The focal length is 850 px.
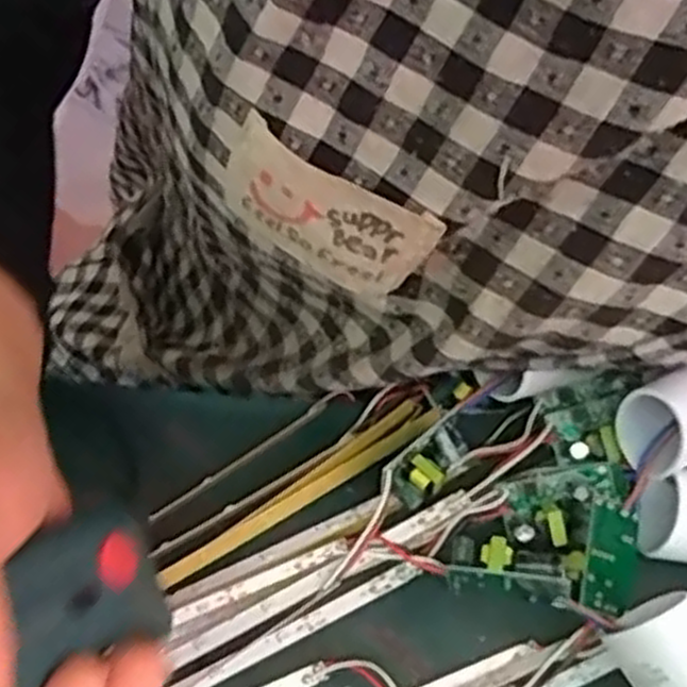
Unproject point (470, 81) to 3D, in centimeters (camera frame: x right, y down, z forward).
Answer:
(2.8, -5.9, 20.7)

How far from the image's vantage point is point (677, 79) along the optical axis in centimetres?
19.0

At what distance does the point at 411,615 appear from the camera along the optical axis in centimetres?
28.1

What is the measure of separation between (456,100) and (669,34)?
0.149 feet

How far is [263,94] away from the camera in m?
0.223

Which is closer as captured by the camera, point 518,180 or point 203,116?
point 518,180

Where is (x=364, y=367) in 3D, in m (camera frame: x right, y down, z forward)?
(0.006, 0.009, 0.282)

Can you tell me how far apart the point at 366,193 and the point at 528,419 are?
12.3 cm

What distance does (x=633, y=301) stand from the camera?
0.742ft

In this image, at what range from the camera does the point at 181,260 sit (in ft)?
1.335

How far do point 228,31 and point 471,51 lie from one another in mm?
59

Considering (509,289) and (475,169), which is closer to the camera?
(475,169)

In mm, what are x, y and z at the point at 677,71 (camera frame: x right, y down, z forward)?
(66, -54, 190)

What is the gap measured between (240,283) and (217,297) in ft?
0.148

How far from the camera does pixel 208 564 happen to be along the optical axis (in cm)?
27.4

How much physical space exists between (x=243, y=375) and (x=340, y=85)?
146mm

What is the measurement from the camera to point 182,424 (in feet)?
1.010

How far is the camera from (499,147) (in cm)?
20.9

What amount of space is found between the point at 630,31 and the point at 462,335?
0.087 meters

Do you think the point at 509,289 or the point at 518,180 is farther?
the point at 509,289

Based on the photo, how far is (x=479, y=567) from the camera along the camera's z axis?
0.261 m
